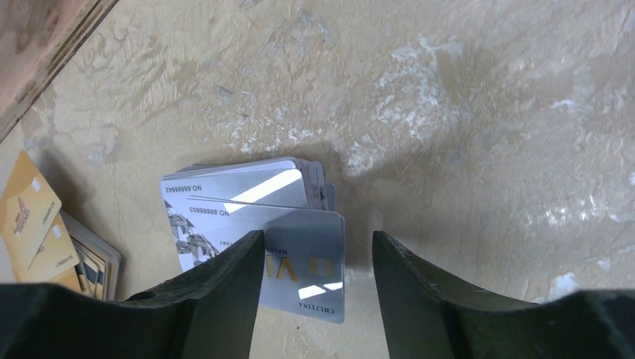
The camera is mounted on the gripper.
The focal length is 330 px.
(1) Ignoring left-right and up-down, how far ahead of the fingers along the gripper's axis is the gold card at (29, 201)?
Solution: 7.0 cm
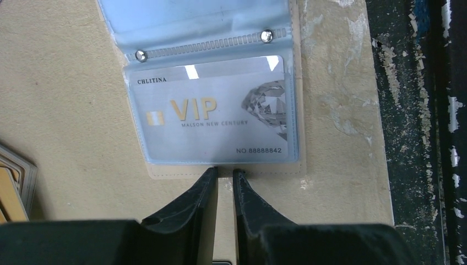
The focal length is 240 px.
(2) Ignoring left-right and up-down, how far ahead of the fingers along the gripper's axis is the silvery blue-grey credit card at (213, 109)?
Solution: 1.6 cm
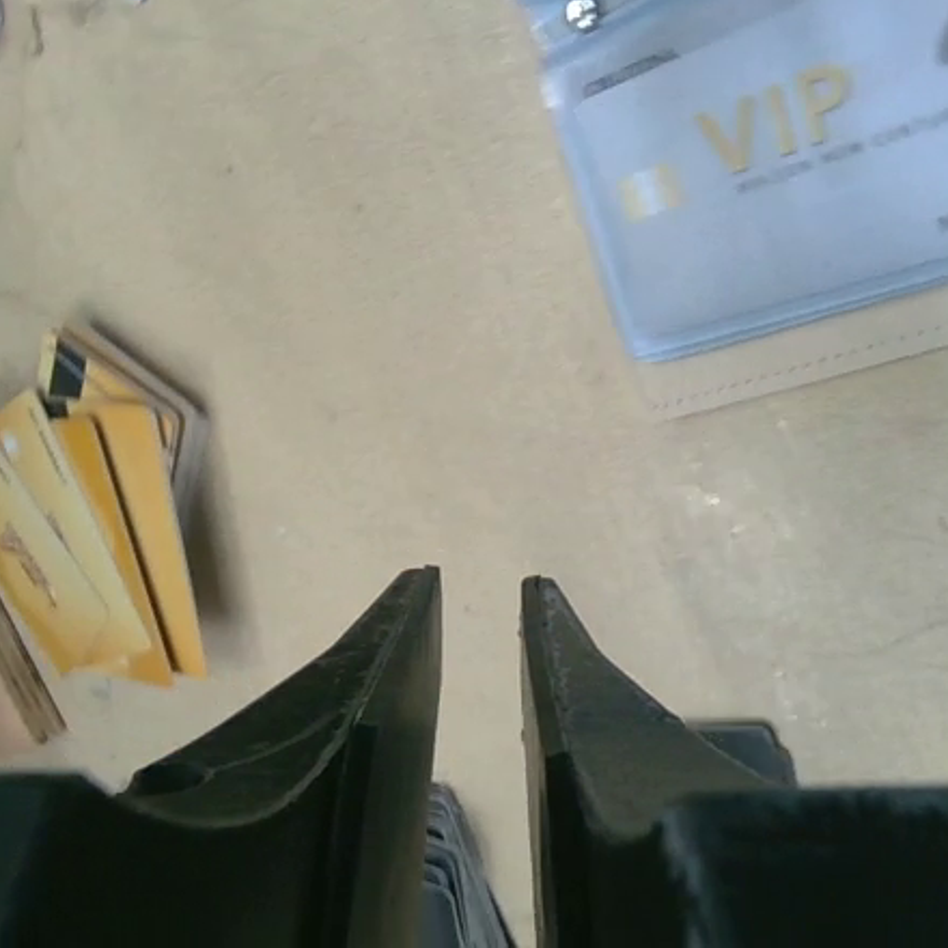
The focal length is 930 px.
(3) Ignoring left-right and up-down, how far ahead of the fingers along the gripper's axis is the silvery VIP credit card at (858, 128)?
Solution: 6.7 cm
